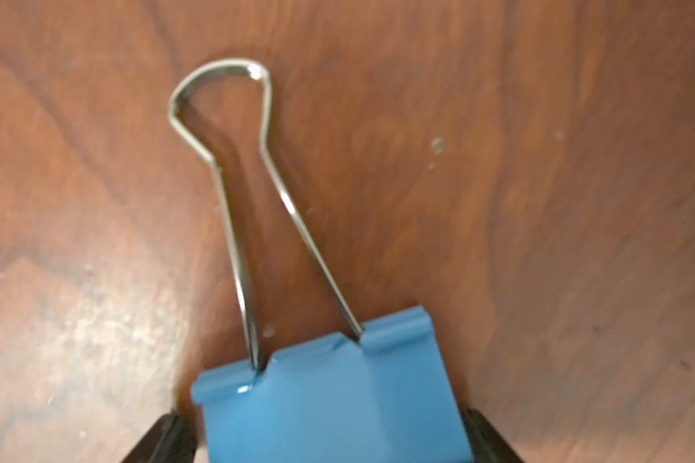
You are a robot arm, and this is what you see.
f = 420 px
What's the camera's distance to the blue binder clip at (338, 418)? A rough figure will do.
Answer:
8 cm
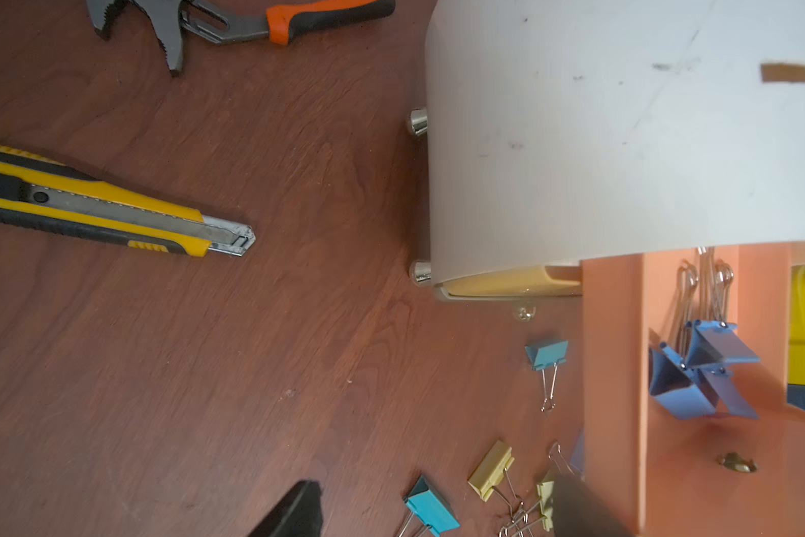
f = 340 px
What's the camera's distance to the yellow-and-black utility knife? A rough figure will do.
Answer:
18 cm
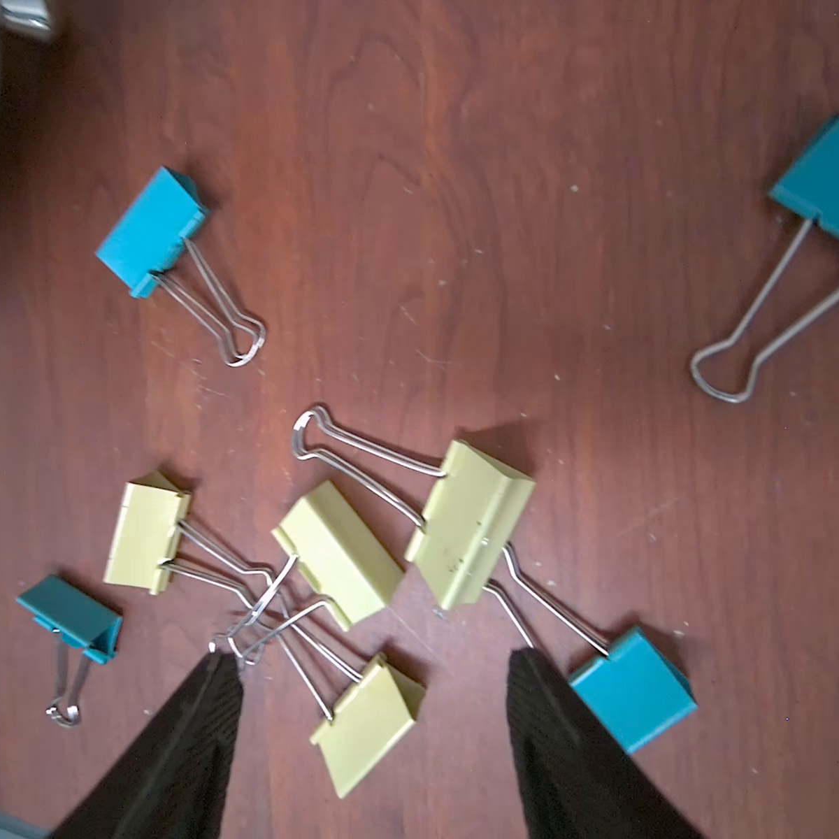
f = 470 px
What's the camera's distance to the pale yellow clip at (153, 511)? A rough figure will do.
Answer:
22 cm
